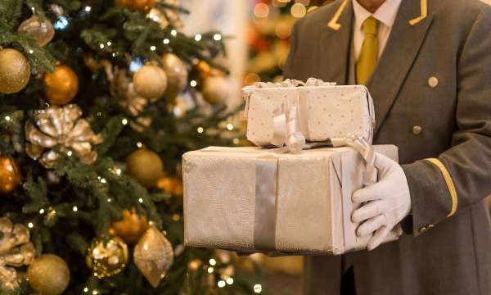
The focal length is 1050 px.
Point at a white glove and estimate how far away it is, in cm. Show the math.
Pixel: (382, 201)
Edges: (368, 249), (394, 161)
Apparent size = √((394 - 368)² + (249 - 161)²) = 92 px
Actual size ≈ 16.4 cm
Depth = focal length × actual size / apparent size = 1050 × 16.4 / 92 = 187.2 cm
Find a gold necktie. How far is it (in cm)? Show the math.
Pixel: (367, 52)
Edges: (362, 84), (373, 18)
Apparent size = √((373 - 362)² + (84 - 18)²) = 67 px
Actual size ≈ 13.9 cm
Depth = focal length × actual size / apparent size = 1050 × 13.9 / 67 = 217.8 cm
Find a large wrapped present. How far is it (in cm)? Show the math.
Pixel: (274, 199)
Edges: (184, 201), (397, 233)
Apparent size = √((397 - 184)² + (233 - 201)²) = 215 px
Actual size ≈ 37.8 cm
Depth = focal length × actual size / apparent size = 1050 × 37.8 / 215 = 184.6 cm
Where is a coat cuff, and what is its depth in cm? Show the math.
Pixel: (429, 194)
Edges: (427, 160), (430, 228)
Apparent size = √((430 - 427)² + (228 - 160)²) = 68 px
Actual size ≈ 12.7 cm
Depth = focal length × actual size / apparent size = 1050 × 12.7 / 68 = 196.1 cm
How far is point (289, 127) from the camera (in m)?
1.870
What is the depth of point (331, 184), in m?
1.781
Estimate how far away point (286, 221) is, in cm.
183.1
